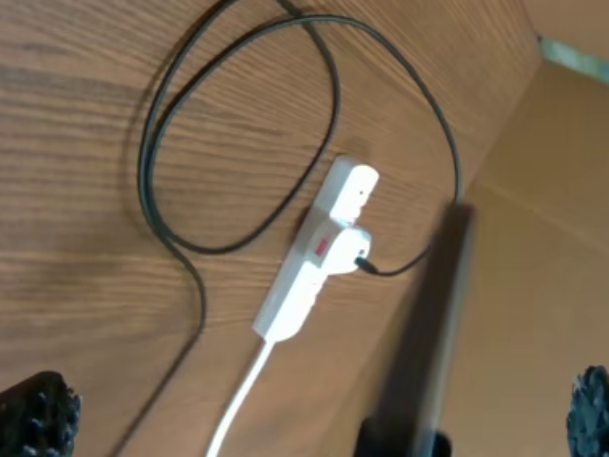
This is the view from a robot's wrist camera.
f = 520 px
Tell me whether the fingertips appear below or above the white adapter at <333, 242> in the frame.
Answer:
below
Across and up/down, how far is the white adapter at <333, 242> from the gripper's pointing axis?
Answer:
3 millimeters right; 162 millimeters down
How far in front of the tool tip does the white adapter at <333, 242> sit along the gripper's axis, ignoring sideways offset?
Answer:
354 millimeters
